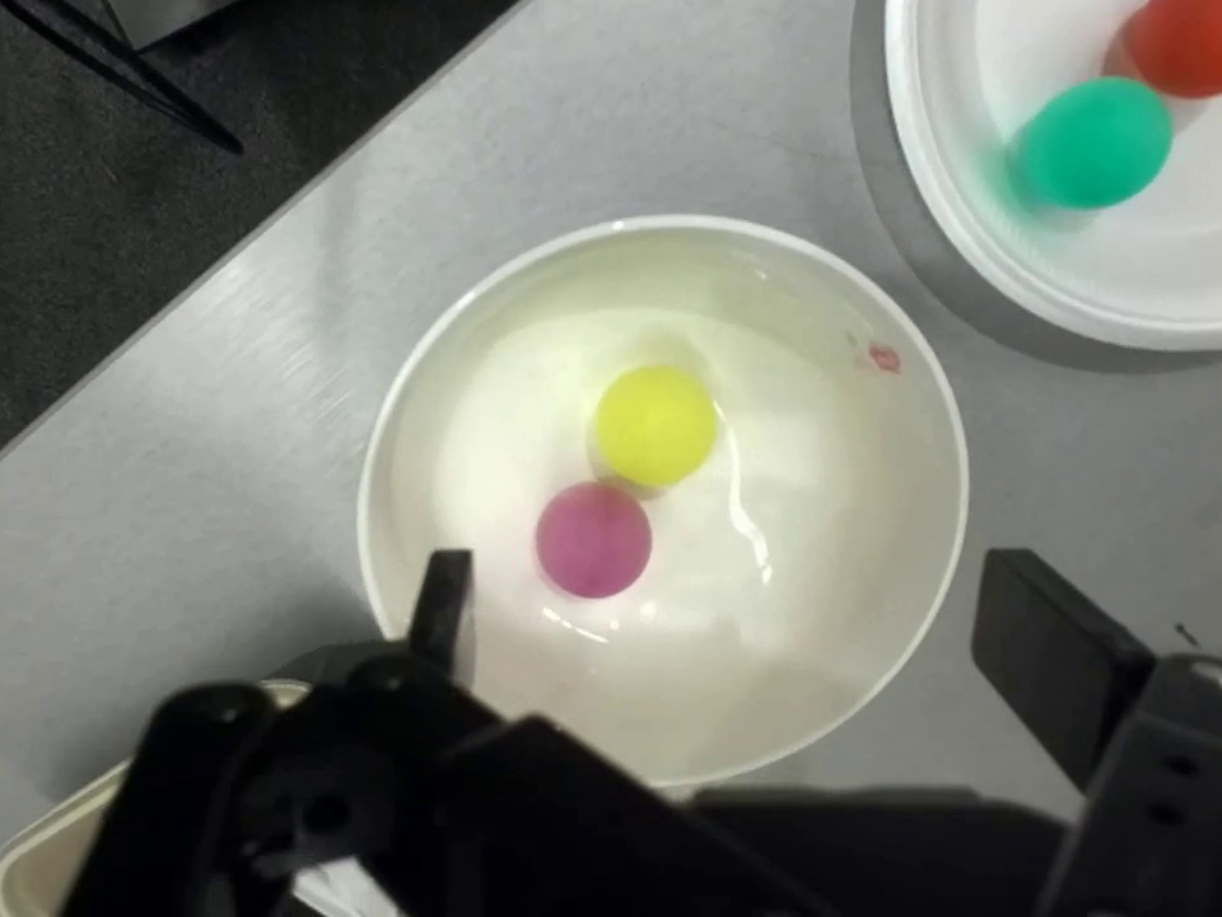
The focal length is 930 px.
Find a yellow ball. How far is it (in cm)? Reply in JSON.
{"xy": [656, 427], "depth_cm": 29.2}
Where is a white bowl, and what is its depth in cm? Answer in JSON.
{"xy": [938, 562], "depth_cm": 27.7}
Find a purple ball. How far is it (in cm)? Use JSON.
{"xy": [596, 541], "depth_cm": 31.1}
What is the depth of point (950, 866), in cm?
8.7
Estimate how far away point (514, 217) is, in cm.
31.8
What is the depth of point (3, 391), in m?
1.139
